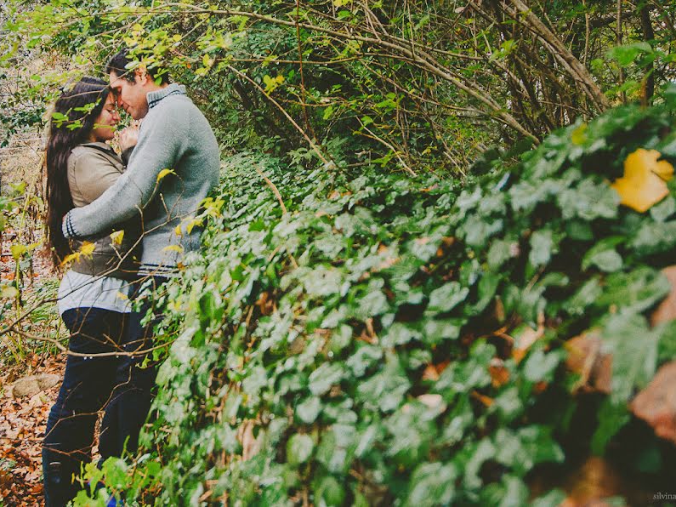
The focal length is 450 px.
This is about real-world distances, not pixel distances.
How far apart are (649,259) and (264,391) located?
109cm

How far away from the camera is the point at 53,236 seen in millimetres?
2676

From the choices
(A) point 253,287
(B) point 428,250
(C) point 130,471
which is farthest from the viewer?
(C) point 130,471

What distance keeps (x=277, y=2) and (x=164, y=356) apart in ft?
8.56

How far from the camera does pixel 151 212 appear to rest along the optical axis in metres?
2.58

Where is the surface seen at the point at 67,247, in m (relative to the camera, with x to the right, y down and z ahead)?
(-1.62, -0.04, 2.74)

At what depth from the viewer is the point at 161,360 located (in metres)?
2.60

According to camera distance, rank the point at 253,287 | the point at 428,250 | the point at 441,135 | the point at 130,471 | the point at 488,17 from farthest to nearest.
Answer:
1. the point at 441,135
2. the point at 488,17
3. the point at 130,471
4. the point at 253,287
5. the point at 428,250

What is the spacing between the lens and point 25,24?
279cm

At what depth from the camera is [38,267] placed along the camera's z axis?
389 inches

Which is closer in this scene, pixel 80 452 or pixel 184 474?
pixel 184 474

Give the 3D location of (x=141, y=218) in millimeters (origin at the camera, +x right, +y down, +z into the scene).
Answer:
(-1075, -193, 2504)

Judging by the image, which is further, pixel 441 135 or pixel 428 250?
pixel 441 135

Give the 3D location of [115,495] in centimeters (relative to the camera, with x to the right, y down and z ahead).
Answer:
(-102, 111, 209)

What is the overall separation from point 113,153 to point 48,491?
1.94 metres

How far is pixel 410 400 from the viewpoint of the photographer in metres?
1.07

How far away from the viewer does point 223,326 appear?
1.85 metres

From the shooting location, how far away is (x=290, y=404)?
1.34m

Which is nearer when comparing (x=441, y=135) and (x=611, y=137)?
(x=611, y=137)

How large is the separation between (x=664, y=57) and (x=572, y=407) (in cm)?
203

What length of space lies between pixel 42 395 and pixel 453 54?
5.72 metres

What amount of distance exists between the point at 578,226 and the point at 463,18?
12.7 ft

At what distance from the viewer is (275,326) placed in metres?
1.56
